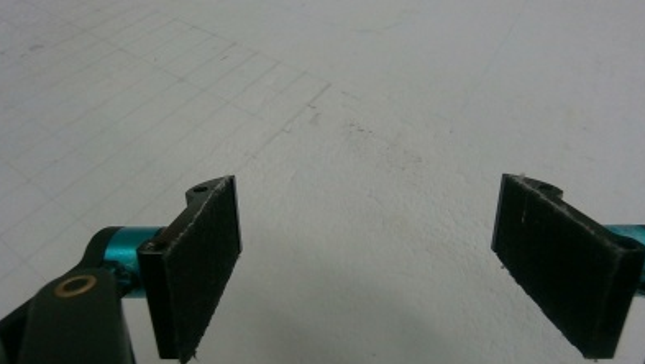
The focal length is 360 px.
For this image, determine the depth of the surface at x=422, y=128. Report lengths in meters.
Roughly 0.194 meters.
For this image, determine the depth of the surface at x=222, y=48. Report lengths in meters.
Roughly 0.241 meters.
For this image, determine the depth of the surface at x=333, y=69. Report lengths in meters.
Roughly 0.227 meters.
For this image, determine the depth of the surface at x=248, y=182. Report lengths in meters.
Roughly 0.171 meters.
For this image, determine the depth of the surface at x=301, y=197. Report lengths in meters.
Roughly 0.166 meters.
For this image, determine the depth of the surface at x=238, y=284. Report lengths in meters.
Roughly 0.140 meters.
